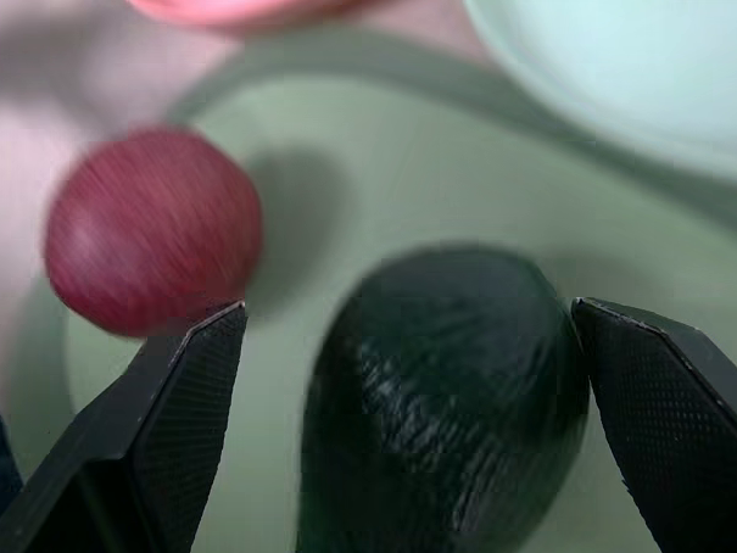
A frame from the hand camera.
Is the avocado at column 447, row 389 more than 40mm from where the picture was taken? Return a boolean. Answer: true
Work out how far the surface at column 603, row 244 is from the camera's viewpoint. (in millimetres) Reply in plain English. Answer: The surface at column 603, row 244 appears at a camera distance of 124mm.
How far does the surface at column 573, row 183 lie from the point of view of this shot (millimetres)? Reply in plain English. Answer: The depth of the surface at column 573, row 183 is 131mm.
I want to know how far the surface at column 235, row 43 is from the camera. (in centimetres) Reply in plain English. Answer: The surface at column 235, row 43 sits 19.6cm from the camera.
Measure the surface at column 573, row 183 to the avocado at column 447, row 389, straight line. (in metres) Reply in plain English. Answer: distance from the surface at column 573, row 183 to the avocado at column 447, row 389 is roughly 0.081m
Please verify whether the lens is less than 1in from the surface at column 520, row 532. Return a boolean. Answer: false
